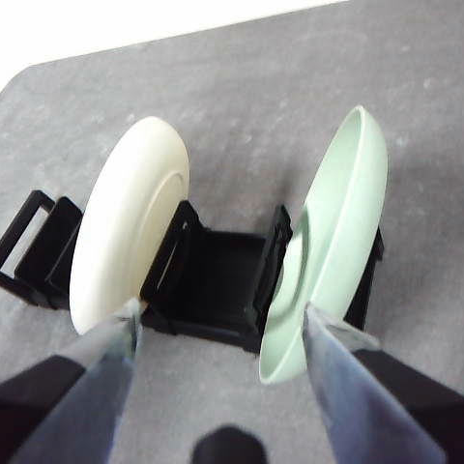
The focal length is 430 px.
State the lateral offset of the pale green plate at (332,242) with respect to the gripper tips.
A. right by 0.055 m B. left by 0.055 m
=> A. right by 0.055 m
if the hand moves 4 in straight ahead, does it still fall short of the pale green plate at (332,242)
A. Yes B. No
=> B. No
